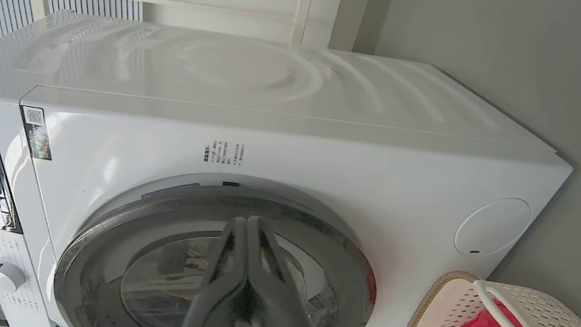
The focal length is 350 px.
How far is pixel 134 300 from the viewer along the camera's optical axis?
0.55 m

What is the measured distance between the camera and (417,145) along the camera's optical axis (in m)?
0.47

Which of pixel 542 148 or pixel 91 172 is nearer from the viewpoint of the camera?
pixel 91 172

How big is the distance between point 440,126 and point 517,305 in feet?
0.79

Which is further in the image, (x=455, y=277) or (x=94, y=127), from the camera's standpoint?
(x=455, y=277)

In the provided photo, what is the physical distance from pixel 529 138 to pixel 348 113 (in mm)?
270

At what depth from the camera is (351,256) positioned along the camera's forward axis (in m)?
0.48

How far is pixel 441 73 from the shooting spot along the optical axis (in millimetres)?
818

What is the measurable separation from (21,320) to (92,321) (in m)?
0.16

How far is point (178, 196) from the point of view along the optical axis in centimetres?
41.2

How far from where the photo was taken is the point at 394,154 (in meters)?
0.47

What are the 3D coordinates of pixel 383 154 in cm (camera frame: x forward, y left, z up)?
(46.7, -11.3, 1.0)

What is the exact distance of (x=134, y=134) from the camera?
0.40 meters

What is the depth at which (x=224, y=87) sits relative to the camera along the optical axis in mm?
514

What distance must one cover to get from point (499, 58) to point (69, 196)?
76.7cm

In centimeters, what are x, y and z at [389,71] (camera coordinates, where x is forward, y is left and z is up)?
(75.8, -19.2, 18.1)

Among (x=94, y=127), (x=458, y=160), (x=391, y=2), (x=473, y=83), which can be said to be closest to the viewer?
(x=94, y=127)

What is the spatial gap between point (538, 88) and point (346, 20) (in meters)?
0.79

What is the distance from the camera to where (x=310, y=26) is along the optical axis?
4.532ft

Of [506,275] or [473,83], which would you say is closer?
[506,275]

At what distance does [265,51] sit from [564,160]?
0.52 metres

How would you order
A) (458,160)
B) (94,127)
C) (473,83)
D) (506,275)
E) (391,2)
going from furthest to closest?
(391,2) > (473,83) > (506,275) > (458,160) > (94,127)

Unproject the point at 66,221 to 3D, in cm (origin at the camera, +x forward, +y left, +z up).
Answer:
(45.2, 31.5, -7.9)
